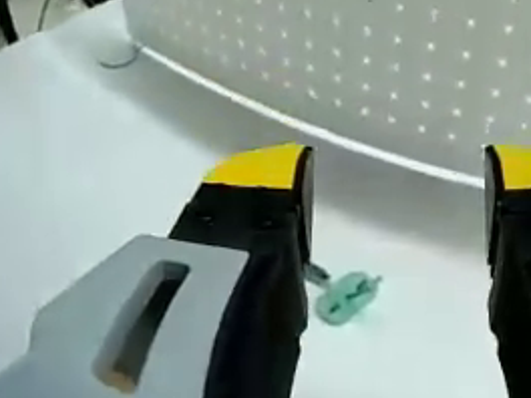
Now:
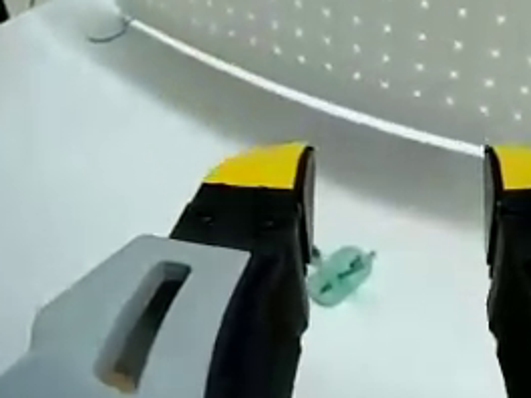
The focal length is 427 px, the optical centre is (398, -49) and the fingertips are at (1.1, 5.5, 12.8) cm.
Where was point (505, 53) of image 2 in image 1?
[505, 93]
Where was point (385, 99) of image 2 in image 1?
[392, 134]
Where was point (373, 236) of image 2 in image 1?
[378, 260]
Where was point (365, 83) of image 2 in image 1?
[373, 118]
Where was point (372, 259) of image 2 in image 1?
[378, 283]
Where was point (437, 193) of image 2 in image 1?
[439, 221]
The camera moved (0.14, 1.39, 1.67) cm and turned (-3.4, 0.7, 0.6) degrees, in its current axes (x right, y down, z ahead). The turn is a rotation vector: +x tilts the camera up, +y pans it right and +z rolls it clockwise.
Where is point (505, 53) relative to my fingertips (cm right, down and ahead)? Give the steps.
Same point in image 1: (505, 93)
Lens distortion: too large to triangulate
Depth by eye ≈ 27.2 cm
Right of the camera ≈ 7.1 cm
Down from the camera ≈ 6.8 cm
From the fingertips = (right, down, depth) - fingertips = (7.1, 6.8, 27.2) - (1.1, 5.5, 12.8) = (6.0, 1.3, 14.4) cm
Between the fingers? no
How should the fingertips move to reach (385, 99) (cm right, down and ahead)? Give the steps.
Same point in image 1: (392, 134)
Lens distortion: too large to triangulate
Depth by eye ≈ 32.2 cm
Right of the camera ≈ -1.1 cm
Down from the camera ≈ 11.7 cm
From the fingertips = (right, down, depth) - fingertips = (-1.1, 11.7, 32.2) - (1.1, 5.5, 12.8) = (-2.2, 6.2, 19.4) cm
Between the fingers? no
